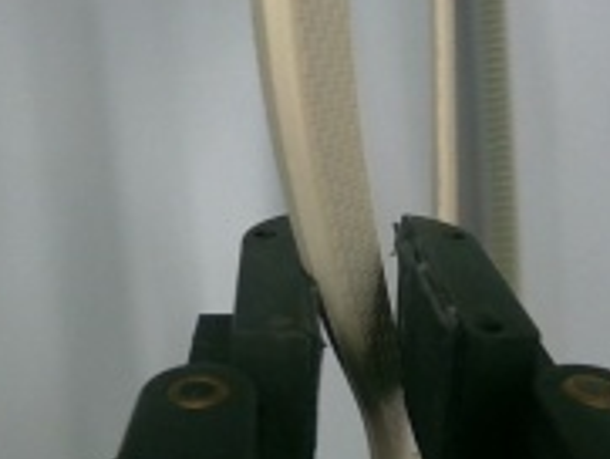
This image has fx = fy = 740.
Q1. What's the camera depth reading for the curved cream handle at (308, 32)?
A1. 8.1 cm

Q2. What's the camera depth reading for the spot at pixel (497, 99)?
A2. 19.4 cm

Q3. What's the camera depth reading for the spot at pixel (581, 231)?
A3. 19.1 cm

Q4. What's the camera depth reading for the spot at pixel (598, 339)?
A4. 18.7 cm

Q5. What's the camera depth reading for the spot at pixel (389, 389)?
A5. 10.1 cm

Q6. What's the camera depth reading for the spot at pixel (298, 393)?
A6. 7.7 cm

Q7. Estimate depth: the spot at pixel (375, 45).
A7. 19.4 cm

